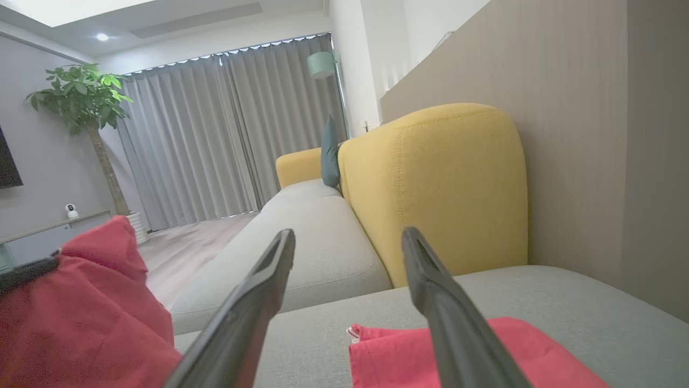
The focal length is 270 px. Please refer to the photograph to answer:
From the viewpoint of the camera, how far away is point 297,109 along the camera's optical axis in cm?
358.2

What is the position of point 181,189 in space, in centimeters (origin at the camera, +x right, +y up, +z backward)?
(-224.5, 34.9, -362.2)

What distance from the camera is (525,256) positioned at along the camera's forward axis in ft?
1.938

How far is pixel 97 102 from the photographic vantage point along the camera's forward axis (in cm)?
266.9

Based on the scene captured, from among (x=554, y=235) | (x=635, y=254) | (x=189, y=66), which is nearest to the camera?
(x=635, y=254)

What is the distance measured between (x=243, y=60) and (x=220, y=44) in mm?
307

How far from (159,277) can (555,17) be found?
7.690ft

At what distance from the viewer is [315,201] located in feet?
5.019

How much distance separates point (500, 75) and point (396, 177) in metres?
0.358

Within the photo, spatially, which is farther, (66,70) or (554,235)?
(66,70)

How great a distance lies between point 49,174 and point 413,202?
11.386 feet

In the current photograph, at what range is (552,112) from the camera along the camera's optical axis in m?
0.487

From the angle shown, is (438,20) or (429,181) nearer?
(429,181)

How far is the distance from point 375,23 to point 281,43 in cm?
226.0

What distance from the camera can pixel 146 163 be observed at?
3.498 metres

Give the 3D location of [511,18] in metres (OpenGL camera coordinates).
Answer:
(0.346, 0.411, -0.534)

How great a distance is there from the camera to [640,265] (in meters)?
0.409

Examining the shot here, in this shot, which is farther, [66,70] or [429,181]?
[66,70]

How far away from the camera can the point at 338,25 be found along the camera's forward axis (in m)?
2.614

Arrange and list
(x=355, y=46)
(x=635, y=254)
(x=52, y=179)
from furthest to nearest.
(x=52, y=179) → (x=355, y=46) → (x=635, y=254)

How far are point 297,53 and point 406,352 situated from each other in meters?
3.955

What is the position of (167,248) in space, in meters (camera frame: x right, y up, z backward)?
(-1.793, -0.332, -2.648)

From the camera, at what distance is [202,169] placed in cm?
360.3
